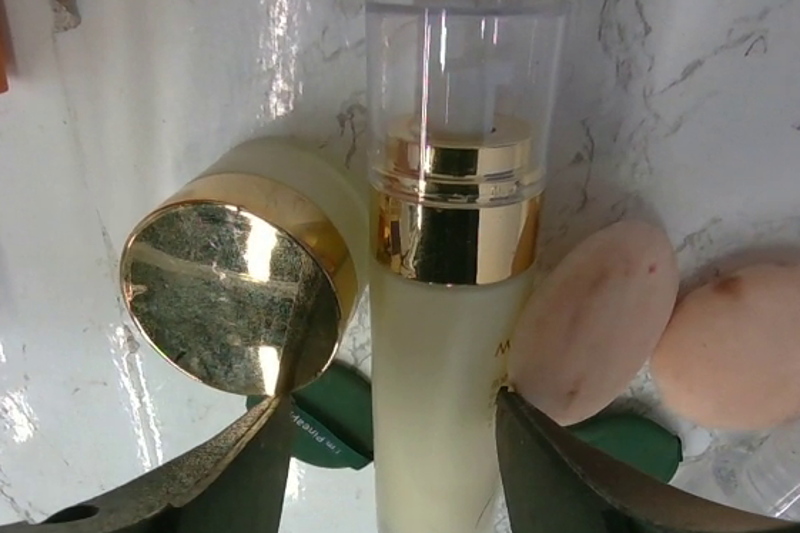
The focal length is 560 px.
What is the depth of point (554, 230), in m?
0.158
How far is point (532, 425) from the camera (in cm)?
11.6
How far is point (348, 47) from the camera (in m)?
0.140
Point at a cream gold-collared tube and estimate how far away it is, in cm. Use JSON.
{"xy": [461, 71], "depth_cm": 11.1}
